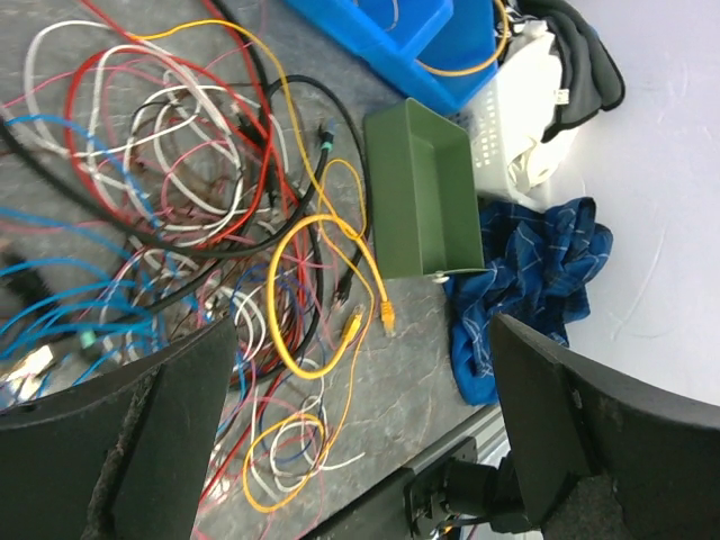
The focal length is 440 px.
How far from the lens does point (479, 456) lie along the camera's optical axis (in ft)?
2.256

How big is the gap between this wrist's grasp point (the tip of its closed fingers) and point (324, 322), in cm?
27.1

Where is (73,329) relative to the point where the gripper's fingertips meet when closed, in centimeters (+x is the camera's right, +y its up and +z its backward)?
(-15.1, -1.2, -7.9)

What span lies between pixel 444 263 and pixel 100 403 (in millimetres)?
588

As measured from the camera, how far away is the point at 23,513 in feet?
0.198

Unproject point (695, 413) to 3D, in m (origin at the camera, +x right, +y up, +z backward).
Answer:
(0.051, -0.022, -0.068)

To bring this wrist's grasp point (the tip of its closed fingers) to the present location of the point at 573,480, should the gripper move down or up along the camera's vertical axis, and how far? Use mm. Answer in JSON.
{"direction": "down", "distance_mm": 24}

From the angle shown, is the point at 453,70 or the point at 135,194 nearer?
the point at 135,194

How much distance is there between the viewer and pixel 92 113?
26.2cm

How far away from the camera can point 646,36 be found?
71.6 cm

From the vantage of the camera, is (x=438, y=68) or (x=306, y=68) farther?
(x=438, y=68)

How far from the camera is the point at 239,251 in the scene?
0.316 meters

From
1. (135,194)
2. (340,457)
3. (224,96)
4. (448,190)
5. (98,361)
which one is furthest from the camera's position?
(448,190)

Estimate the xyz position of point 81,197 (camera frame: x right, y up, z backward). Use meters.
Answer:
(-0.155, 0.040, -0.237)

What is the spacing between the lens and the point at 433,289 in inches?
24.12

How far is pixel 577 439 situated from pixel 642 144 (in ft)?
2.599

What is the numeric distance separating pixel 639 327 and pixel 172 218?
0.731 m

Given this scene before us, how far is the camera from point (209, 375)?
12.5 cm

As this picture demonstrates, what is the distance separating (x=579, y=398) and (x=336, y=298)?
35.3 cm

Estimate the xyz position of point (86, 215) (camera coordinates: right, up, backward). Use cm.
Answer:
(-16.4, 3.3, -25.5)

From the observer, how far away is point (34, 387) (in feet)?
0.719

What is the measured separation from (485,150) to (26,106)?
522mm

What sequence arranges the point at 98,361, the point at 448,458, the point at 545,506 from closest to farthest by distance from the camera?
the point at 545,506
the point at 98,361
the point at 448,458

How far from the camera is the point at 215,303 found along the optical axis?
1.024 feet

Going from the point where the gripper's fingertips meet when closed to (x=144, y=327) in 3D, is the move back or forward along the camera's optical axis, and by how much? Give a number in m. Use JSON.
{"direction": "forward", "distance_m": 0.118}

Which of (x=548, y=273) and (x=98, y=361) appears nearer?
(x=98, y=361)
